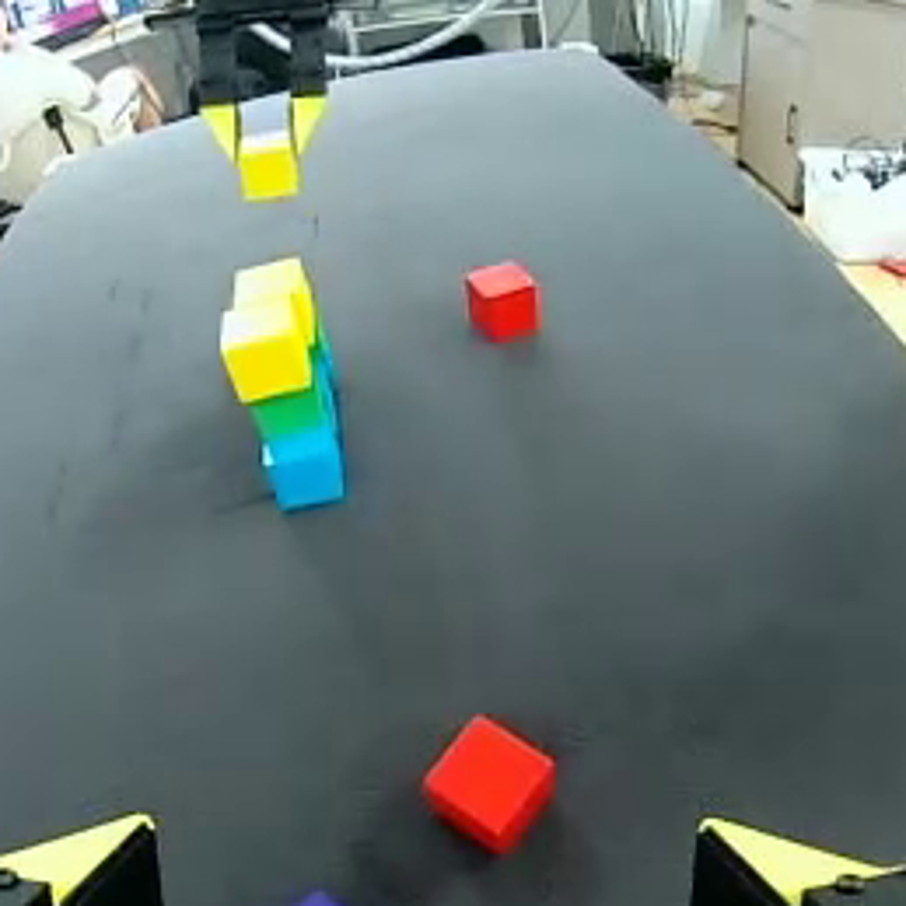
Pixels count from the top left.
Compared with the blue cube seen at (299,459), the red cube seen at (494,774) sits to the right in the photo.
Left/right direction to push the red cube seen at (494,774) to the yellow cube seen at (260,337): left.
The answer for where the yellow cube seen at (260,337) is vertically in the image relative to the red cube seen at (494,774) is up.
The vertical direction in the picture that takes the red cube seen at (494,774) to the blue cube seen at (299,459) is up.
